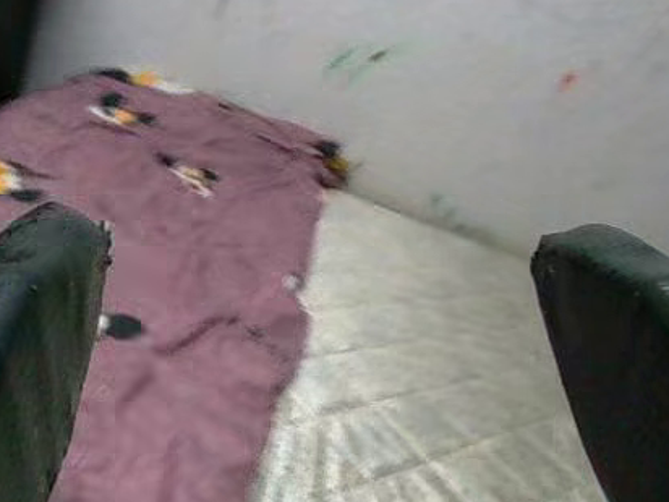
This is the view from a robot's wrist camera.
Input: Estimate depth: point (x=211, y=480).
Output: ~22.2 inches
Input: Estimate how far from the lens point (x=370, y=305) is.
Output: ~40.2 inches
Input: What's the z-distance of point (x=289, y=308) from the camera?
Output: ~34.6 inches
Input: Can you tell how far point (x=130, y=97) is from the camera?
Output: ~49.4 inches
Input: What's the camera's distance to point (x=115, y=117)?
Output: ~46.8 inches
